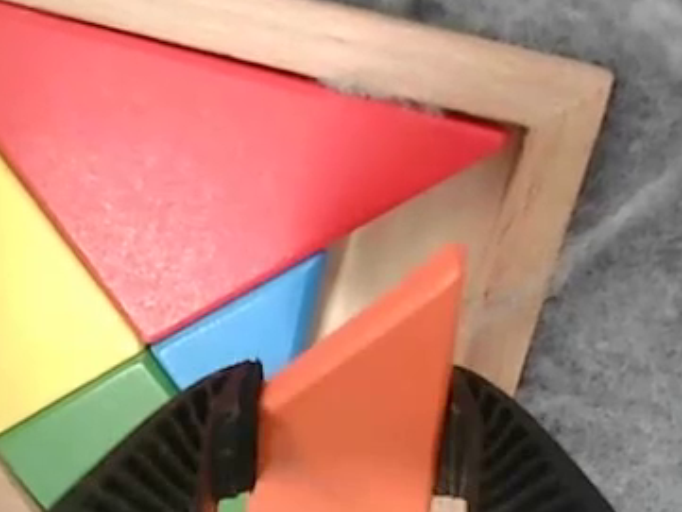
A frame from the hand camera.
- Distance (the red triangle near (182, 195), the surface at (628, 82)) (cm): 7.5
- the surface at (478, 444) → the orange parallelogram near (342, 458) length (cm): 2.2
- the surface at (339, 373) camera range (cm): 11.8
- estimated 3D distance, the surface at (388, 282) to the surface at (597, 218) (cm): 3.8
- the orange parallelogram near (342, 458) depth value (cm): 12.5
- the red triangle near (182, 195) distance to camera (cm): 14.2
